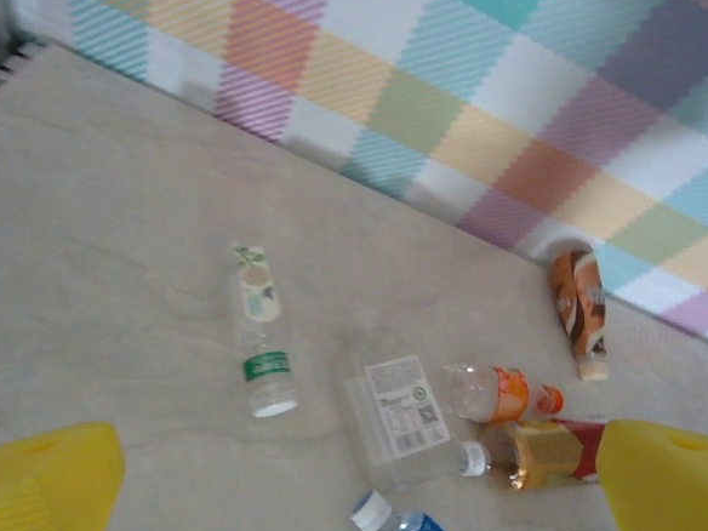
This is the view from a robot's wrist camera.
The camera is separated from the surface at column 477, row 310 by 59.1 cm.
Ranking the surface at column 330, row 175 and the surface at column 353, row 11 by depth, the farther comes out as the surface at column 330, row 175.
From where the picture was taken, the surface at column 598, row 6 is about 41.3 cm away.
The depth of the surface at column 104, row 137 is 52.1 cm.
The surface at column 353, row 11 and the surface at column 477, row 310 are 36.4 cm apart.
